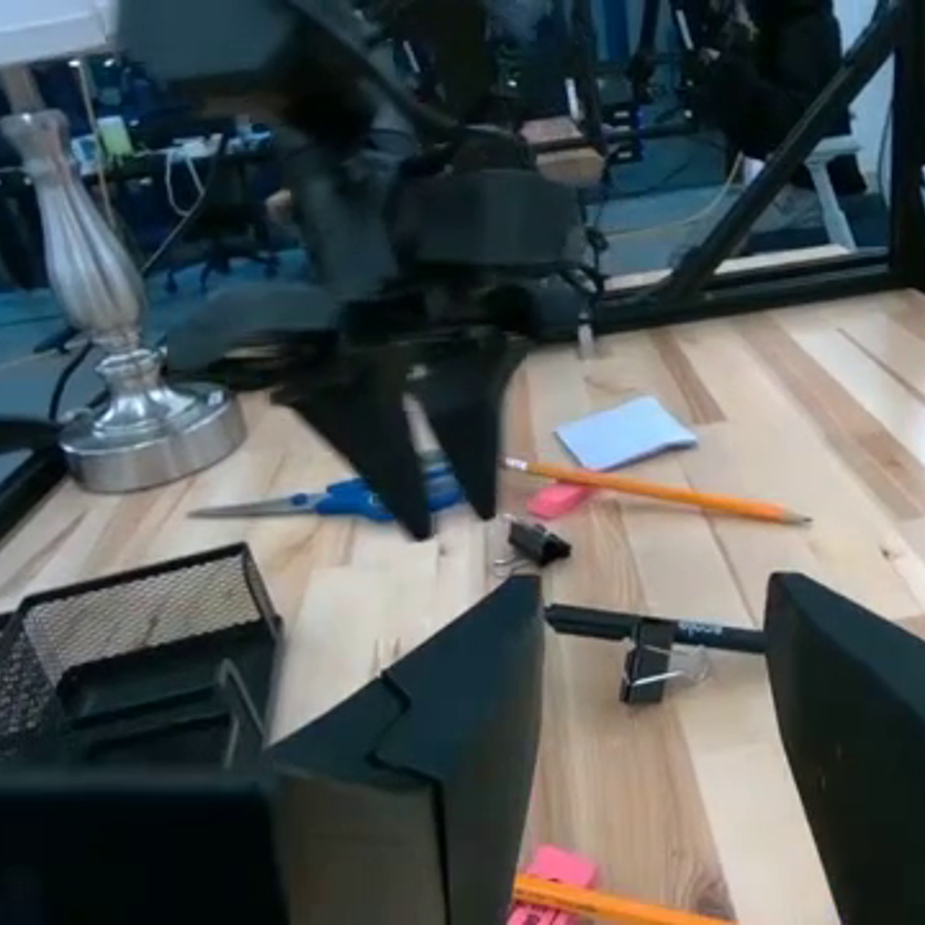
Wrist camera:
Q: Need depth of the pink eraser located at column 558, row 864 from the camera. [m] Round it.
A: Roughly 0.27 m.
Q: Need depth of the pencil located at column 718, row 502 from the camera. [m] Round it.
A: Roughly 0.46 m.
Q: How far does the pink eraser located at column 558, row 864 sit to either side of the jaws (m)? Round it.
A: 0.02 m to the left.
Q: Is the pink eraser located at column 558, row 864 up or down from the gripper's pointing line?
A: Down.
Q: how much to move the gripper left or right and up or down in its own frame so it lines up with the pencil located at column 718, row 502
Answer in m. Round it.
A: 0.06 m to the right, then 0.12 m down.
